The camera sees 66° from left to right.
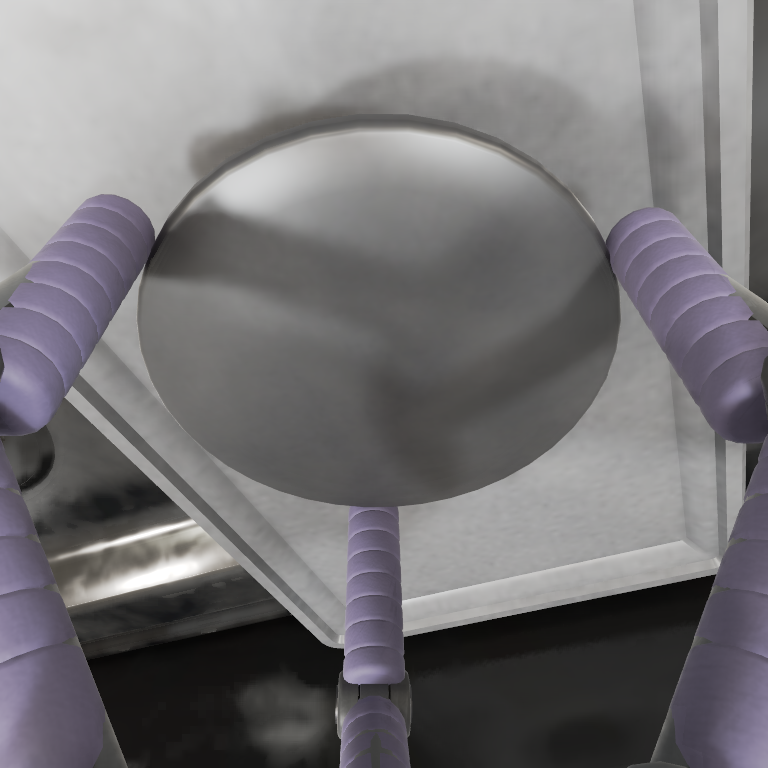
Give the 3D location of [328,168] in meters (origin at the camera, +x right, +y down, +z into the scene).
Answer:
(-0.009, -0.035, 0.096)

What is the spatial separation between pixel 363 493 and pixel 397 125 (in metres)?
0.09

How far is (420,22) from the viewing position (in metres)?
0.12

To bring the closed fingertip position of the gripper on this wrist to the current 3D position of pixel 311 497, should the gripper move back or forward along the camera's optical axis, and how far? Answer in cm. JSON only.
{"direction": "forward", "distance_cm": 2.5}

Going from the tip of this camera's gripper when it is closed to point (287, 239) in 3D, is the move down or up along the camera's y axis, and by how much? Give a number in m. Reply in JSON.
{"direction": "up", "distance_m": 0.018}

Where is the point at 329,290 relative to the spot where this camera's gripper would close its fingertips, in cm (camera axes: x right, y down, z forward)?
(-0.9, -1.0, -1.9)

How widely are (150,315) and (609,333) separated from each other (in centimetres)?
9.1

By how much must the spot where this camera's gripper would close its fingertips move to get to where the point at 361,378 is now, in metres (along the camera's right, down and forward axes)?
(-0.004, 0.006, -0.005)

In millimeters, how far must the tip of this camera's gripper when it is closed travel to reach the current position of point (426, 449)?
27

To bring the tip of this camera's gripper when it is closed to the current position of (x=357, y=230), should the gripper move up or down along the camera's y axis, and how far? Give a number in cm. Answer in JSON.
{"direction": "up", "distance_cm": 1.9}

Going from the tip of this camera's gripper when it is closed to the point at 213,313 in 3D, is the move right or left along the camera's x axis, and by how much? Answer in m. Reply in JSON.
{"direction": "left", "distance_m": 0.032}

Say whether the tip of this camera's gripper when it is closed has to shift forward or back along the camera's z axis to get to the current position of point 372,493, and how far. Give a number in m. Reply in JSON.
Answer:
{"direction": "forward", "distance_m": 0.022}

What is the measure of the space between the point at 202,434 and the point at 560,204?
3.58 inches

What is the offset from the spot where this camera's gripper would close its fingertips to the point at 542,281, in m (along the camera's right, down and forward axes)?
(0.030, -0.012, -0.019)

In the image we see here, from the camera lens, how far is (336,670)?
0.30 m

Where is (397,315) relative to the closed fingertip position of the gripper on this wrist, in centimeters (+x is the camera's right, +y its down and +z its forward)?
(0.4, -0.6, -1.5)

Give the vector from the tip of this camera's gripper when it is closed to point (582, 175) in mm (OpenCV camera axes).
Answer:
(47, -41, 8)

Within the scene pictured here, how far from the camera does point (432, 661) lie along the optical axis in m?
0.28

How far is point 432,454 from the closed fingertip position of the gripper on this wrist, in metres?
0.03

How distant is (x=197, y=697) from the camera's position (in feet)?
1.04
